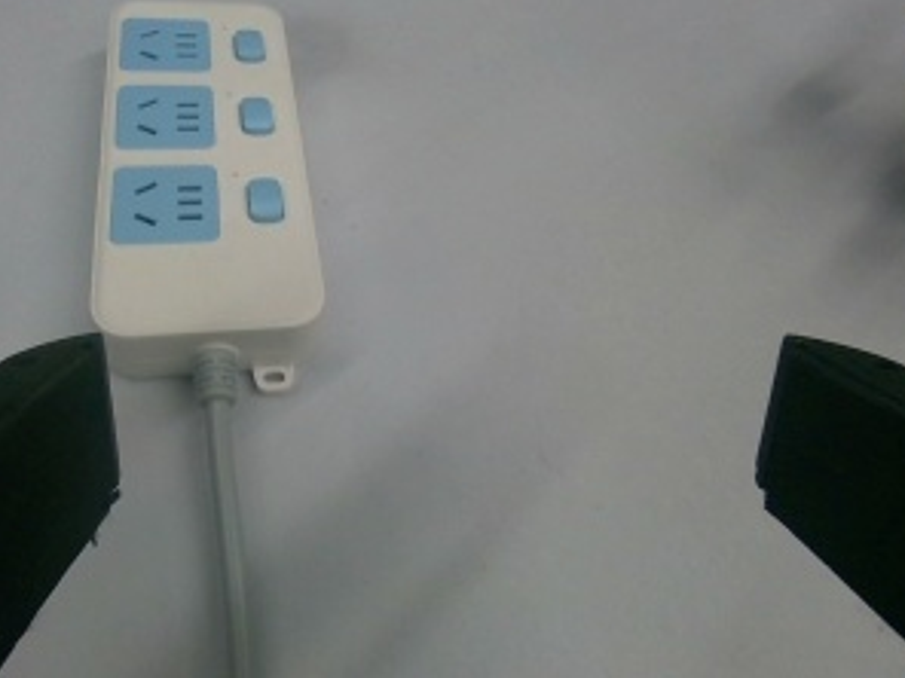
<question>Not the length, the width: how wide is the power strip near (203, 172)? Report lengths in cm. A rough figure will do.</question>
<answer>approximately 7 cm</answer>
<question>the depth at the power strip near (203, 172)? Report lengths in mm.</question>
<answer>approximately 228 mm</answer>
